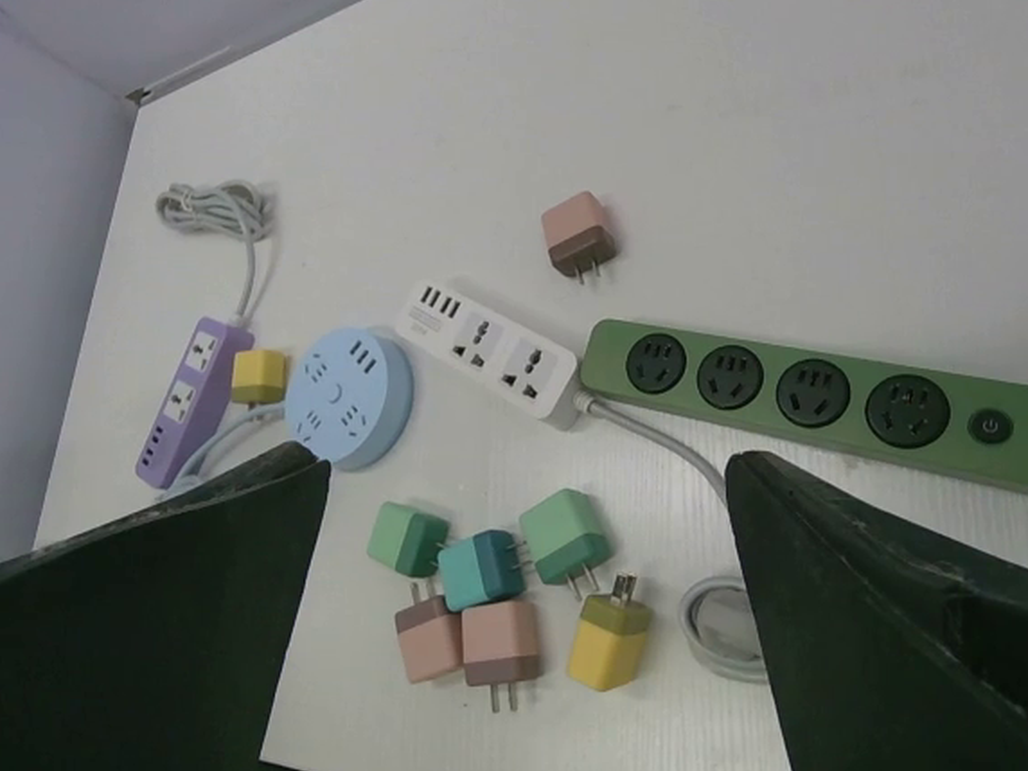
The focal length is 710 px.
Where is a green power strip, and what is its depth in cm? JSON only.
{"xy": [978, 430], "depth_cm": 32.1}
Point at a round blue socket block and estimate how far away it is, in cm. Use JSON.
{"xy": [351, 385], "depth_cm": 53.2}
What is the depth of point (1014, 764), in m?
0.064
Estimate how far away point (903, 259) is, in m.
0.385
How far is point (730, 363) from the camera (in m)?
0.389
